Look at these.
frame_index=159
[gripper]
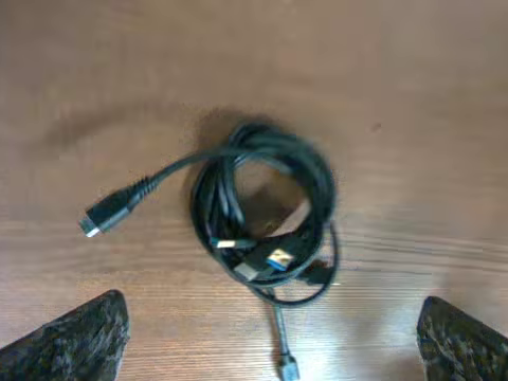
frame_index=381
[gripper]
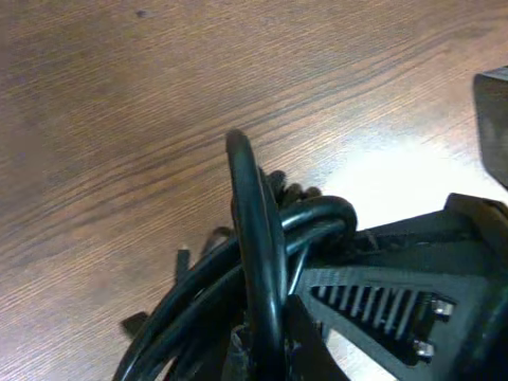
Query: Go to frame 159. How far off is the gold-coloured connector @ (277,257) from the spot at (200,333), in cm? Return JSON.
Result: {"estimate_cm": 8.8}
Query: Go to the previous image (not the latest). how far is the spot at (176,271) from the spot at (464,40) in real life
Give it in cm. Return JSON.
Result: {"estimate_cm": 35.8}
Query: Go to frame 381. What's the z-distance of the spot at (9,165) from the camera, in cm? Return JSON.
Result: {"estimate_cm": 25.5}
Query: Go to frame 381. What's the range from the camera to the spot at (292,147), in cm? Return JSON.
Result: {"estimate_cm": 30.4}
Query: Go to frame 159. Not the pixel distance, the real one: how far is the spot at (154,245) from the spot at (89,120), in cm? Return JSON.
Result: {"estimate_cm": 10.3}
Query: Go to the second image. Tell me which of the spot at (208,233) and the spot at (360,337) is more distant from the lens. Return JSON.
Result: {"estimate": "spot at (208,233)"}
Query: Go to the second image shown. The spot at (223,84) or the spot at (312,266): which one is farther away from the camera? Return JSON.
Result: {"estimate": "spot at (223,84)"}
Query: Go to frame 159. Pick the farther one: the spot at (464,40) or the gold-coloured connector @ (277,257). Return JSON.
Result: {"estimate": "spot at (464,40)"}
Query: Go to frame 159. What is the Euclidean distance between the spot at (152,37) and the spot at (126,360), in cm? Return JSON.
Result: {"estimate_cm": 24.7}
